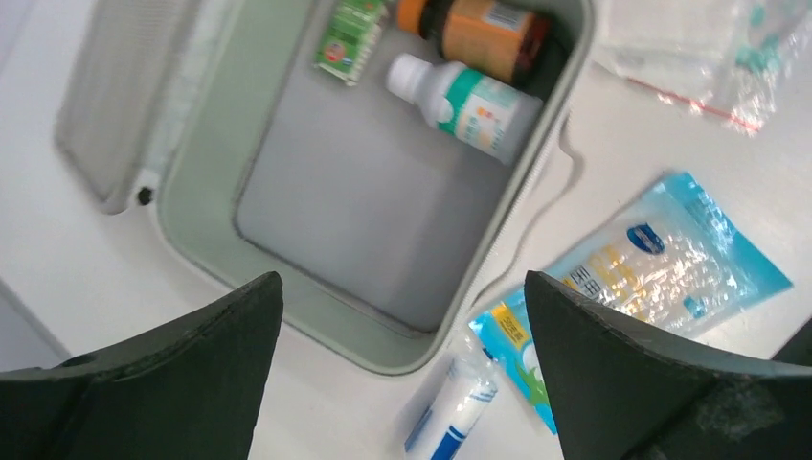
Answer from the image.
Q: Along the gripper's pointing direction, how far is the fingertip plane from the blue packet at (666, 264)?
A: about 2.7 inches
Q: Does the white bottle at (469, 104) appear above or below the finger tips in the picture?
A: above
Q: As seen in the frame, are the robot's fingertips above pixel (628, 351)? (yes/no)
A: yes
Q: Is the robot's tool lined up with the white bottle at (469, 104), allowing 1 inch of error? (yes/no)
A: no
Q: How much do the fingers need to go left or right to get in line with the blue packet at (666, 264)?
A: right 6.6 inches
